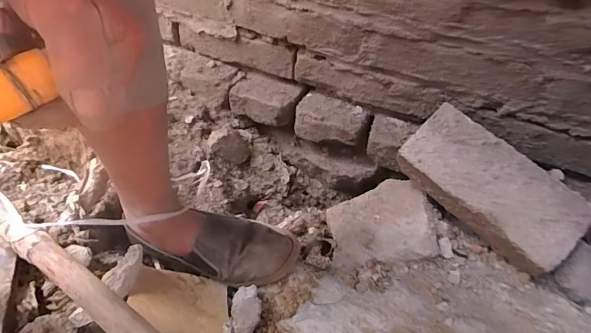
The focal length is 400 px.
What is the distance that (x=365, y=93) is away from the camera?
0.637 m

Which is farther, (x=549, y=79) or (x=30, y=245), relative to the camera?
(x=549, y=79)

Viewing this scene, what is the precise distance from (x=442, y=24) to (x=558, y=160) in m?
0.256

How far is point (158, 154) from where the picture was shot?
0.483 m

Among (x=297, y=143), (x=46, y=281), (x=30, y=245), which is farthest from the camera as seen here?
(x=297, y=143)

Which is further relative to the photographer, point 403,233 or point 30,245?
point 403,233

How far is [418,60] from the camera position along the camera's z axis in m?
0.566

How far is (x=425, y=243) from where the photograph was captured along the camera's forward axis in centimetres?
51.4

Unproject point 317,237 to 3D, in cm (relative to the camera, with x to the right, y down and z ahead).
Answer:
(3.6, 11.6, 65.6)

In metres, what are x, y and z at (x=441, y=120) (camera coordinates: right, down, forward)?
(0.202, -0.063, 0.550)

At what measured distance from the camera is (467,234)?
21.91 inches

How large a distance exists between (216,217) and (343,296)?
210 mm

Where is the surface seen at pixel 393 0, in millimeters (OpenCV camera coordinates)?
(131, -222, 532)

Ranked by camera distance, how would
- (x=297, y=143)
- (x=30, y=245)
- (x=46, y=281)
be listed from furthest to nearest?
(x=297, y=143) → (x=46, y=281) → (x=30, y=245)

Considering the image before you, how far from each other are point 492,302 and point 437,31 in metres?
0.352

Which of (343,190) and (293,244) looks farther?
(343,190)

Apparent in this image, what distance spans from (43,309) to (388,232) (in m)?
0.440

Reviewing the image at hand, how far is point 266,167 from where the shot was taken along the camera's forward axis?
72.7 centimetres

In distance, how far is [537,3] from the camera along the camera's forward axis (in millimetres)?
458

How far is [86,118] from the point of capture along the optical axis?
21.8 centimetres

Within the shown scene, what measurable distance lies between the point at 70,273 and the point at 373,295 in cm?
34.0

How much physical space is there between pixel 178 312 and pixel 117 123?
24.0 centimetres

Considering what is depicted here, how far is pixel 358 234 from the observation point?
0.567 meters
